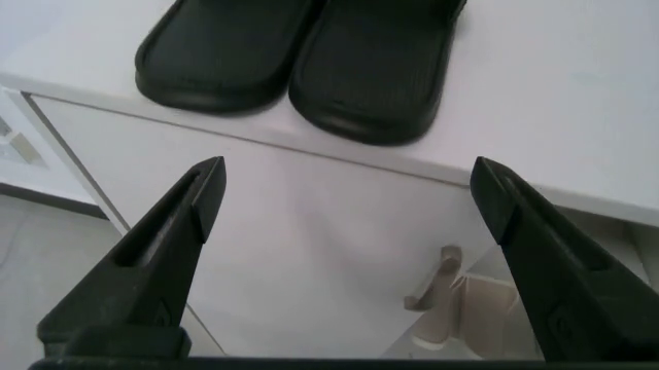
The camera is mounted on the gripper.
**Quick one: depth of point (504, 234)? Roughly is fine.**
It's about 10cm away.

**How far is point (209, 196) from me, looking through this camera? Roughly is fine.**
It's about 11cm away.

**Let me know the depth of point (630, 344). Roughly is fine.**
Its depth is about 6cm.

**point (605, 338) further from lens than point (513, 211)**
No

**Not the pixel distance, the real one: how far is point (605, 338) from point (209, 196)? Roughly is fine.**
Somewhere around 11cm.

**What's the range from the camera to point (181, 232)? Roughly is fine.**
It's roughly 9cm from the lens.

